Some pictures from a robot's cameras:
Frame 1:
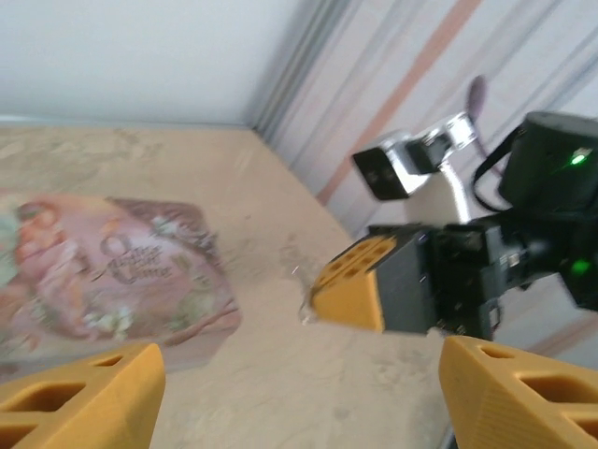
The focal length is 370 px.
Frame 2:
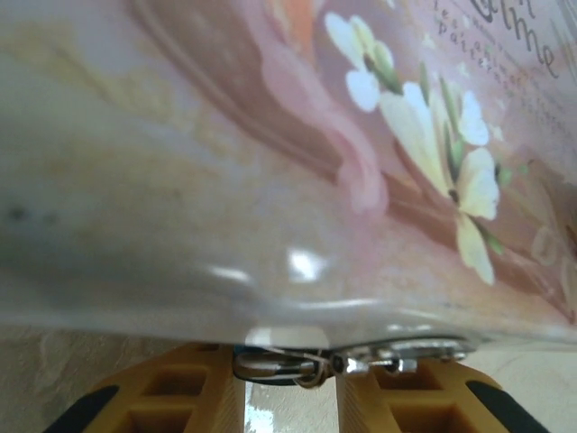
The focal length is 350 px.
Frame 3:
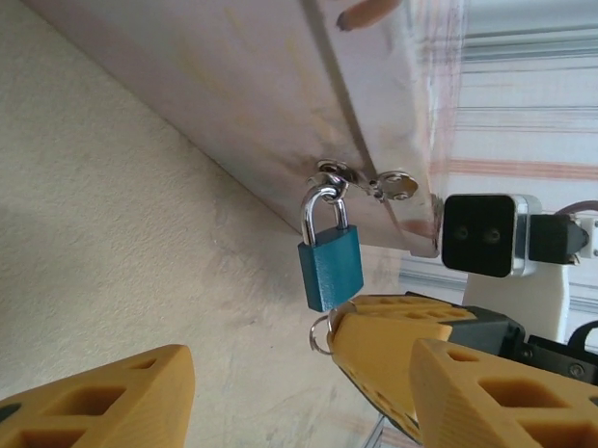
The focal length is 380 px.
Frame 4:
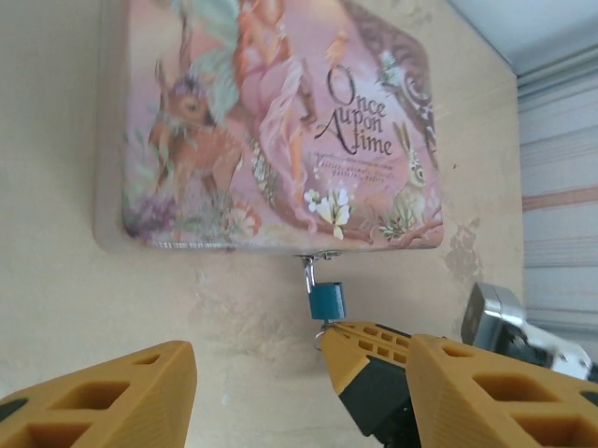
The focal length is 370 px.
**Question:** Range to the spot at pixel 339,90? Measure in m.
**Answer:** 0.243

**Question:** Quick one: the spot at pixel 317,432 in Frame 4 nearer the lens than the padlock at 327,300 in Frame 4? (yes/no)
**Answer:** No

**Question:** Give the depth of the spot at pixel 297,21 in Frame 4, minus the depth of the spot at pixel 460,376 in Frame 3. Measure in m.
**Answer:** 0.156

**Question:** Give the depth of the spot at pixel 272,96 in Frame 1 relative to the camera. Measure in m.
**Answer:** 0.913

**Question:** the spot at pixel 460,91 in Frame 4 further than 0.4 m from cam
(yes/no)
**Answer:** Yes

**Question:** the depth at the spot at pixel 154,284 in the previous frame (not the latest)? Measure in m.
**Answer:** 0.134

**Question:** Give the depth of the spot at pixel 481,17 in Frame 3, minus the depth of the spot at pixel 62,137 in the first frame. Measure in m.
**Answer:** 0.194

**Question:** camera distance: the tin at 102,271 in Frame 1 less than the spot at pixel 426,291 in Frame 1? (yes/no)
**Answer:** No

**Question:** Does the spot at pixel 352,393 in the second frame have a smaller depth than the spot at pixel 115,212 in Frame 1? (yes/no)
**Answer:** Yes

